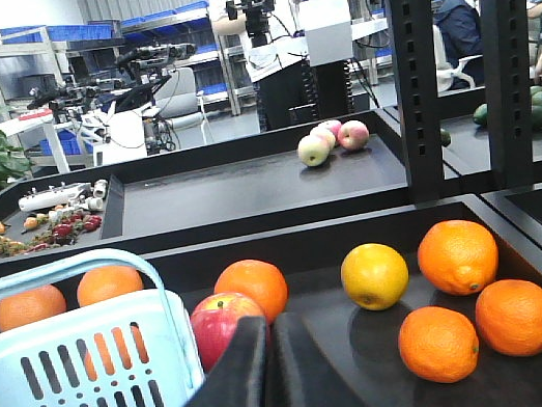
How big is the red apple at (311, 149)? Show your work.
Actual size ≈ 8.0 cm
Opposite edges: (298, 143), (326, 157)
Size in pixels = √((326 − 298)² + (157 − 143)²) = 31 px
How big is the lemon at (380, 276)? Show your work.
Actual size ≈ 8.1 cm
Opposite edges: (341, 276), (408, 276)
Size in pixels = 408 − 341 = 67 px
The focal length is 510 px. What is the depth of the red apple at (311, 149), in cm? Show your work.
Distance = focal length × actual size ÷ size in pixels = 510 × 8.0 ÷ 31 = 131.6 cm
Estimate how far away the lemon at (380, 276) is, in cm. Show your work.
Distance = focal length × actual size ÷ size in pixels = 510 × 8.1 ÷ 67 = 61.7 cm
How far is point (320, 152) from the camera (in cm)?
131.1
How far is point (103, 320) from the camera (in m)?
0.478
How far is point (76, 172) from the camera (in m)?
1.601
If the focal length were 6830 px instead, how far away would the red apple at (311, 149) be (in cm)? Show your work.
Distance = focal length × actual size ÷ size in pixels = 6830 × 8.0 ÷ 31 = 1762.6 cm
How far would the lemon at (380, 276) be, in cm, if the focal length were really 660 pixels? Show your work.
Distance = focal length × actual size ÷ size in pixels = 660 × 8.1 ÷ 67 = 79.8 cm
